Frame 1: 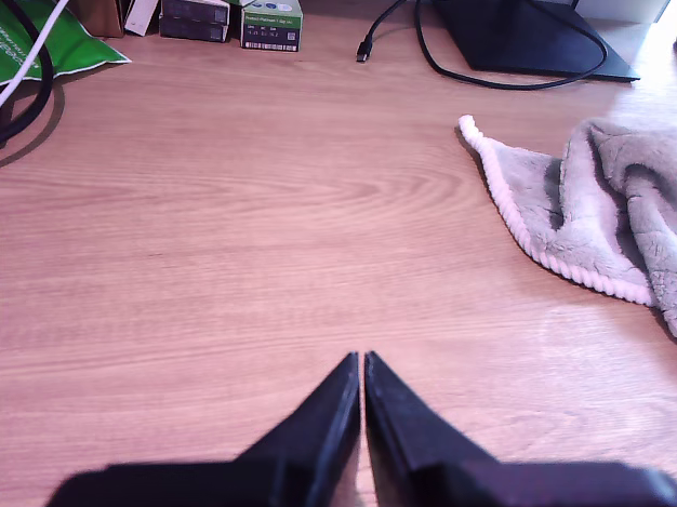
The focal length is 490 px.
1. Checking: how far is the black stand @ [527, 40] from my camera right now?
The depth is 501 mm.
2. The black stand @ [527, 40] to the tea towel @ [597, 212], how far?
My estimate is 280 mm.
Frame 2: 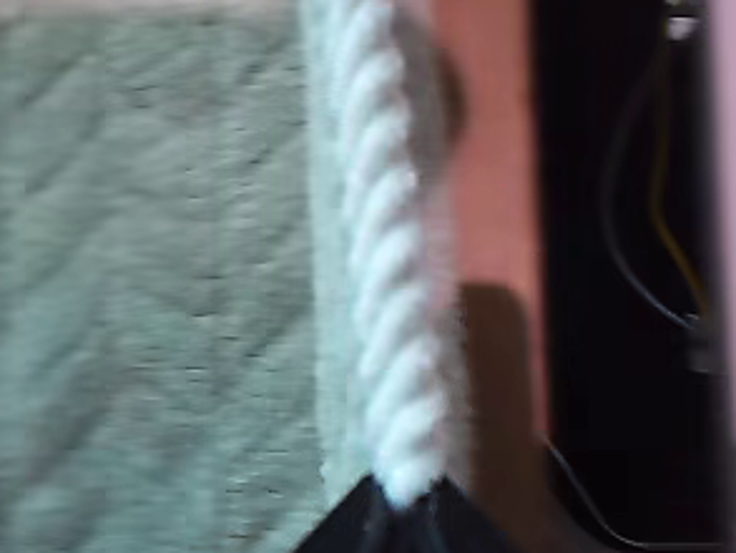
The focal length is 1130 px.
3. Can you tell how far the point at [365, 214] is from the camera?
That's 131 mm.
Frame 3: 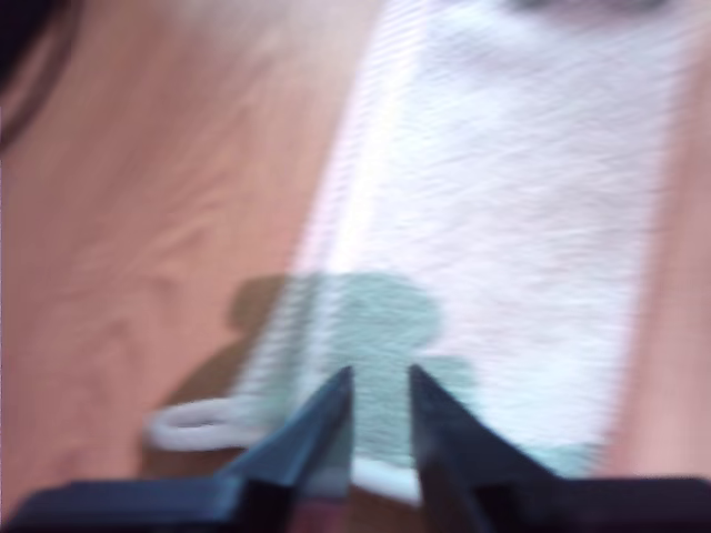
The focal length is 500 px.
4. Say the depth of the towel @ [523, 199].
It's roughly 235 mm from the lens.
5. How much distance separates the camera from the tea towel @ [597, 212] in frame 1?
Roughly 299 mm from the viewpoint.
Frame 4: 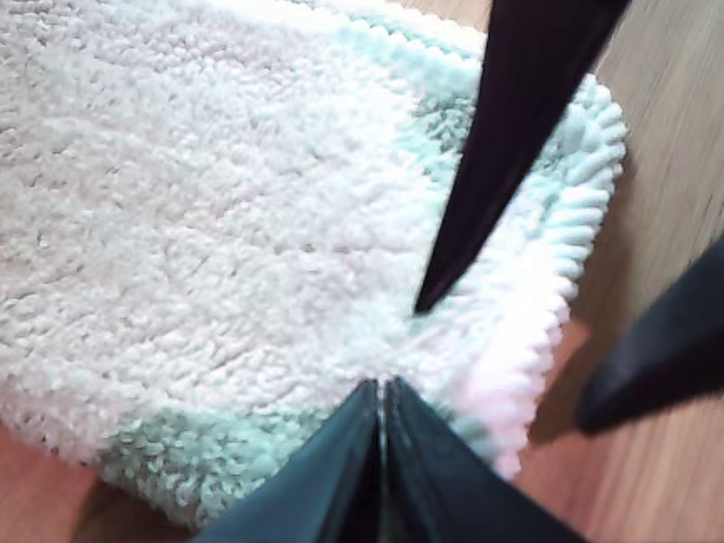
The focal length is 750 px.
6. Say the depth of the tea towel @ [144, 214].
I'd estimate 185 mm.
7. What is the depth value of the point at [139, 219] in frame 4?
It's roughly 184 mm from the lens.
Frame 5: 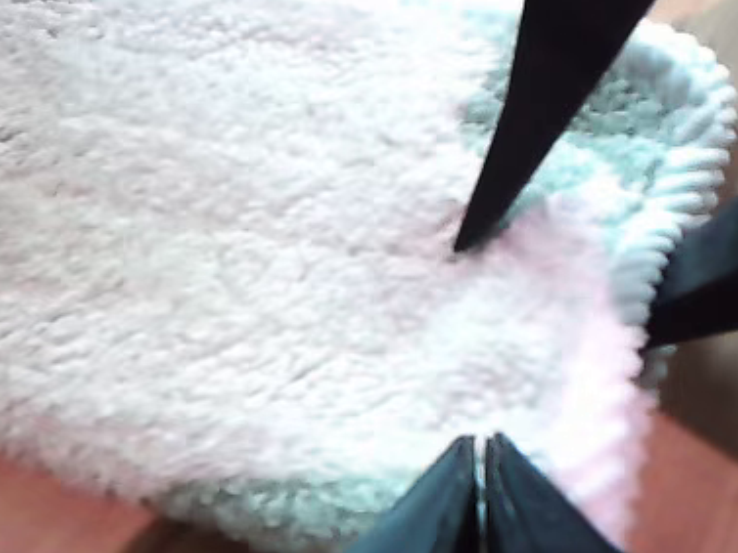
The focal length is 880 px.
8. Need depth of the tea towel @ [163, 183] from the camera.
Roughly 200 mm.
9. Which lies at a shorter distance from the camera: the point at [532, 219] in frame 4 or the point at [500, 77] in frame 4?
Looks like the point at [500, 77] in frame 4.
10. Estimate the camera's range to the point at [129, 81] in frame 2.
220 mm from the camera.
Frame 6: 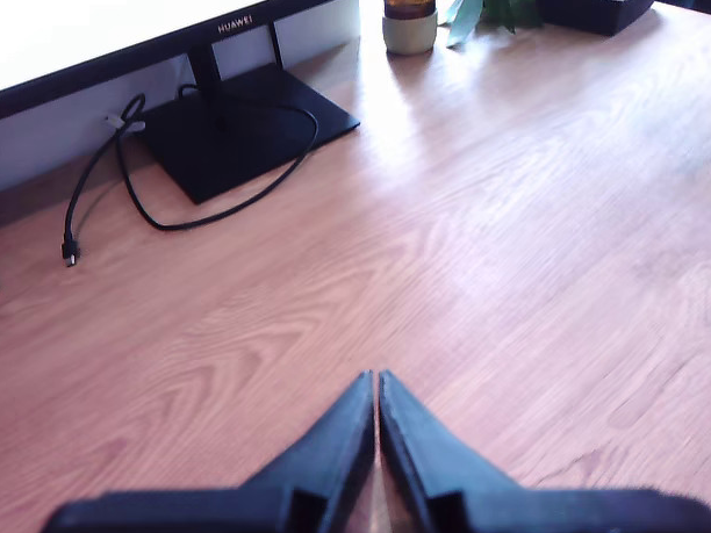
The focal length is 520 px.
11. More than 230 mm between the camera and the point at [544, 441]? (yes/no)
yes
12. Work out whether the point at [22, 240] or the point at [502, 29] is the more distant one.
That would be the point at [502, 29].
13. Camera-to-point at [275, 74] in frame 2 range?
Roughly 219 mm from the viewpoint.
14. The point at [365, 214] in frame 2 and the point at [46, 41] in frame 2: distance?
I get 115 mm.
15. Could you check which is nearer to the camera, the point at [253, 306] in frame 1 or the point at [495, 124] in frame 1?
The point at [253, 306] in frame 1 is closest.
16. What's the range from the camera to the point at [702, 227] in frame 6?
It's about 385 mm away.
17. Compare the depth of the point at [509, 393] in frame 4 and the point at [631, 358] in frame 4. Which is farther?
The point at [509, 393] in frame 4, by depth.
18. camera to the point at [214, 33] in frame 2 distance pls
It's roughly 220 mm from the lens.
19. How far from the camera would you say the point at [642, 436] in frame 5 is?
156 mm from the camera.
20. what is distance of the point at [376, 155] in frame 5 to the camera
Depth: 195 mm.
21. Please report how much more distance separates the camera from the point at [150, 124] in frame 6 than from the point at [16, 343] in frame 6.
It's 173 mm farther away.
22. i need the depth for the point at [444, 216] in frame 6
Roughly 419 mm.
